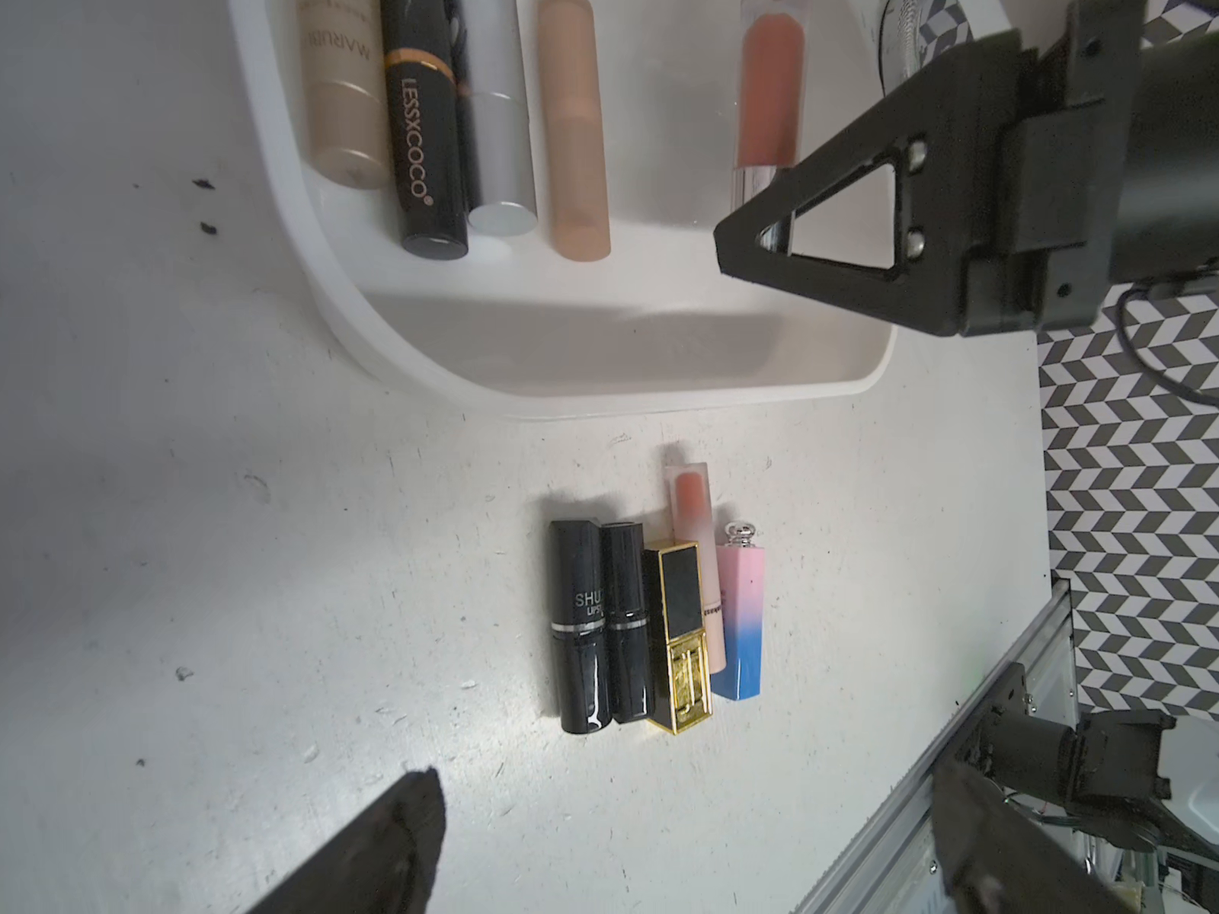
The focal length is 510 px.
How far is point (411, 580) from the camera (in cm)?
17.7
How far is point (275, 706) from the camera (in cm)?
15.3
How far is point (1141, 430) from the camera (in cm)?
60.3
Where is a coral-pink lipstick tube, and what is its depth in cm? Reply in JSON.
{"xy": [769, 111], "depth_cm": 16.9}
